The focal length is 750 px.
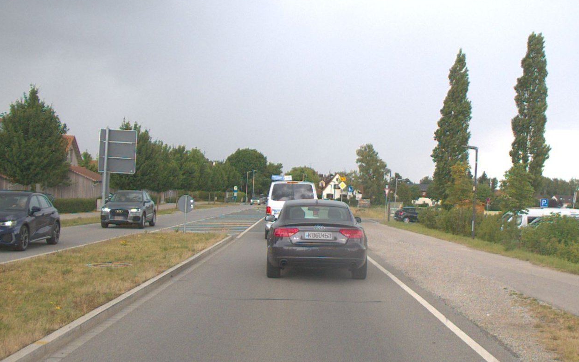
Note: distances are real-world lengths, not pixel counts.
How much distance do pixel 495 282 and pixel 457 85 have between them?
57450 millimetres

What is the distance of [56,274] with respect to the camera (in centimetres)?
1259

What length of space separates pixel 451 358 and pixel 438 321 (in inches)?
80.3

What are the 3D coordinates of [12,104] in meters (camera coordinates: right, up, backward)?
(-14.51, 3.84, -39.24)

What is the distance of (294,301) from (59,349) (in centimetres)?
417

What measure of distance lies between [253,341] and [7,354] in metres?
2.45

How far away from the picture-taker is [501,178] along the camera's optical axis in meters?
43.0

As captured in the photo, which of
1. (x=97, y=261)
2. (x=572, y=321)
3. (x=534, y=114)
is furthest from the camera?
(x=534, y=114)

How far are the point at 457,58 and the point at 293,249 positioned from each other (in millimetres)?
61560

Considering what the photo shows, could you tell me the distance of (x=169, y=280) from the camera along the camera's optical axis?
12921 millimetres

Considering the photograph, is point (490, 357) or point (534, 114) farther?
point (534, 114)

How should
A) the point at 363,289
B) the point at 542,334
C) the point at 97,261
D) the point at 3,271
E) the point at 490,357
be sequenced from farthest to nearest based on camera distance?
the point at 97,261
the point at 3,271
the point at 363,289
the point at 542,334
the point at 490,357

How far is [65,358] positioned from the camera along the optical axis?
676 cm

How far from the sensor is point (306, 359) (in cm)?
693

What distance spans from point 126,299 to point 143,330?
5.95 ft

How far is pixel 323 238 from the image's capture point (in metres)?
12.6

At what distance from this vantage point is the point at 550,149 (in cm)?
7009

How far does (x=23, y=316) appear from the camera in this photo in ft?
26.8

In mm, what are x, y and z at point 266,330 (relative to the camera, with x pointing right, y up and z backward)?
(-265, -1602, -8410)

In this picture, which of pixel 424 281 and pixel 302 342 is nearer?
pixel 302 342

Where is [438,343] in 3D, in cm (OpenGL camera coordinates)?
(156, -162, -782)

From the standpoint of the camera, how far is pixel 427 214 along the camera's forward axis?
5499 centimetres

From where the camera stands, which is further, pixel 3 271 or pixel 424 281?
pixel 424 281
